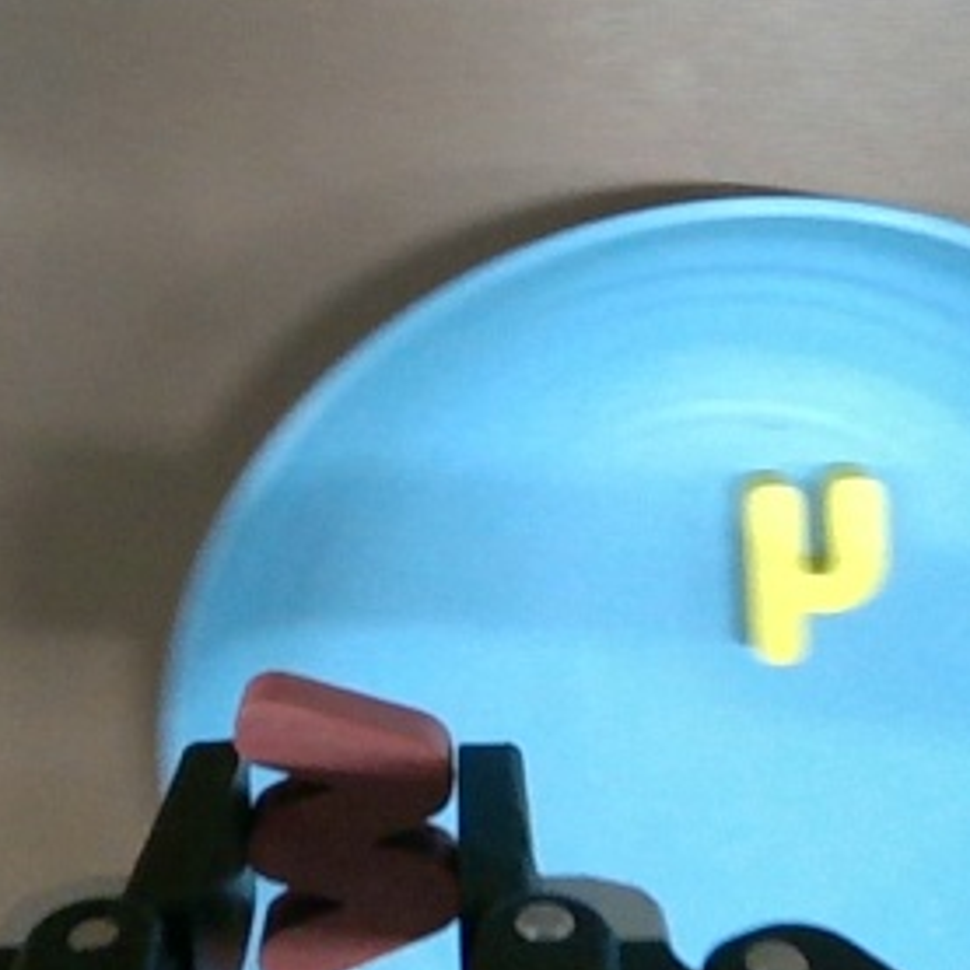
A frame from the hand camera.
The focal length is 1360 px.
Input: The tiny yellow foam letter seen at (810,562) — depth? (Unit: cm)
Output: 23.6
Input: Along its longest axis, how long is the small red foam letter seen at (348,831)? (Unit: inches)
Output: 1.2
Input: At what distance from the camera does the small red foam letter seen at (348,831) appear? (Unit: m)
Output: 0.144
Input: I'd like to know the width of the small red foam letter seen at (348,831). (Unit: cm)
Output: 2.1
